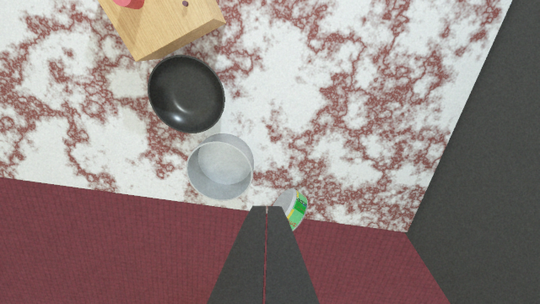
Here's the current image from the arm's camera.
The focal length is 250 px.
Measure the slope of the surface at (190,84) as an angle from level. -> Around 0 deg.
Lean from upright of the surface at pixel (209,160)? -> Around 90 deg.
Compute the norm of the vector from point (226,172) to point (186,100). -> Around 157mm.
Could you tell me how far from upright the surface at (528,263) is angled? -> Around 0 deg.
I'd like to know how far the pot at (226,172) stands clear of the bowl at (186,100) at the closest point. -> Around 16mm.
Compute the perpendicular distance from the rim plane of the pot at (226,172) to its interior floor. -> Around 50mm.
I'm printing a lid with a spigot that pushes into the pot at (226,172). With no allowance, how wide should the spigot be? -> Around 114mm.
